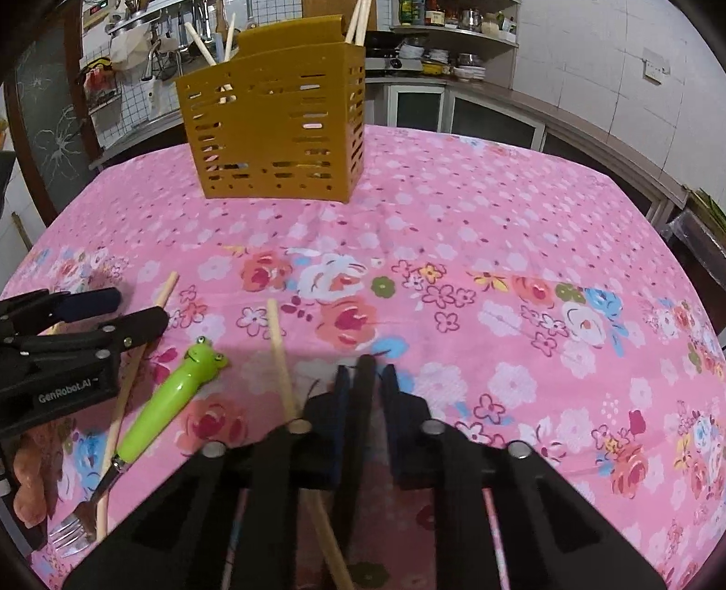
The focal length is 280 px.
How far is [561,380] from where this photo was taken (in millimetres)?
118

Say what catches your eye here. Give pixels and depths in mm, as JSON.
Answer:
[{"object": "yellow holder", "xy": [276, 126], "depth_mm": 182}, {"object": "table", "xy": [502, 218], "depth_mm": 210}]

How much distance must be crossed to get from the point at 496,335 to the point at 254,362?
125 mm

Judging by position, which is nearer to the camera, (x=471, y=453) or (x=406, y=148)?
(x=471, y=453)

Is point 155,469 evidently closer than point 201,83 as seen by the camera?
Yes

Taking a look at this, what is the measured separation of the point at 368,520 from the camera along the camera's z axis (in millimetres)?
84

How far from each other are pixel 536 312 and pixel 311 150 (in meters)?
0.19

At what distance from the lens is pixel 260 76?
0.492ft

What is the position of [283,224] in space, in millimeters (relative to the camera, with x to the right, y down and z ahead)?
(-59, -52, 201)

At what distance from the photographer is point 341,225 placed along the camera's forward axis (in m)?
0.20

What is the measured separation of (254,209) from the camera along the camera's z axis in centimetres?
21.8

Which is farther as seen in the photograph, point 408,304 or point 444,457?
point 408,304

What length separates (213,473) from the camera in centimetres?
5.5

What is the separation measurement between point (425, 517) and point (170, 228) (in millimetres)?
277

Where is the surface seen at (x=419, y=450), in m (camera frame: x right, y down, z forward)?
(0.016, 0.045, 0.072)

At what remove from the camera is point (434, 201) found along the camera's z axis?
221mm

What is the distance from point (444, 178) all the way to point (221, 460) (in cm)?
27.6

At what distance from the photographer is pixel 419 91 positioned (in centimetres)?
99.7
